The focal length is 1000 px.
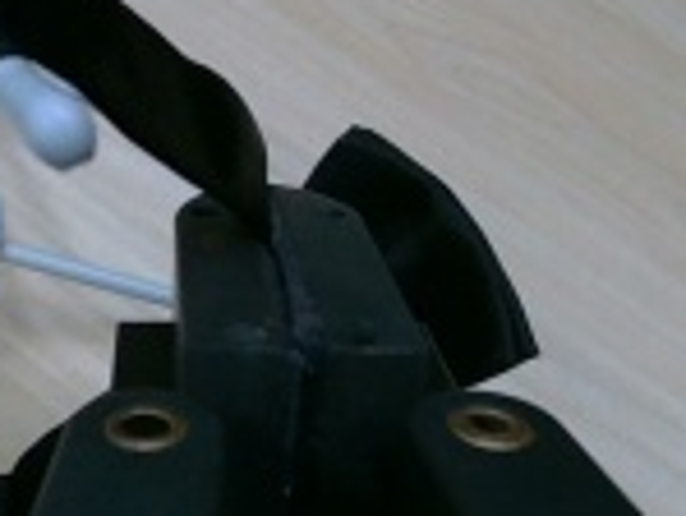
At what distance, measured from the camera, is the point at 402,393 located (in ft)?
0.266

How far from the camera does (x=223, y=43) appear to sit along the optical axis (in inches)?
12.33

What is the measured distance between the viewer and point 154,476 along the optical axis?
6.7cm

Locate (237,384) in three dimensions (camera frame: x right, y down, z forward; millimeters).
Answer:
(-9, 10, 80)

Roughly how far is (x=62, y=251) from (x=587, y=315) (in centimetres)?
14.6

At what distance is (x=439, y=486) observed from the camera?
69 millimetres

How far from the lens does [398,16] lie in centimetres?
32.5

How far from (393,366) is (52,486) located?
0.093 ft

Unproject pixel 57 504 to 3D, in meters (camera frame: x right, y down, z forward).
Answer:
(-0.018, 0.016, 0.063)

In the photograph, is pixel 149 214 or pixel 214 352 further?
pixel 149 214

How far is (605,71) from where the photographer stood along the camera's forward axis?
0.324 meters

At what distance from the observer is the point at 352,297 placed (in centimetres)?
8.9

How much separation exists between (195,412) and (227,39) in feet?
0.835

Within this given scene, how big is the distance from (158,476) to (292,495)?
19mm

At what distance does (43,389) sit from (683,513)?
16.4 centimetres

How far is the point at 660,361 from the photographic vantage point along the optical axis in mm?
285

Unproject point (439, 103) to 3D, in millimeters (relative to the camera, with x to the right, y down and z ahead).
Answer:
(28, -47, 312)

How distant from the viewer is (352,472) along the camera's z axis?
0.082m

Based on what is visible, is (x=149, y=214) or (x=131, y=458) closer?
(x=131, y=458)

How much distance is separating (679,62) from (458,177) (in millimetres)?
83
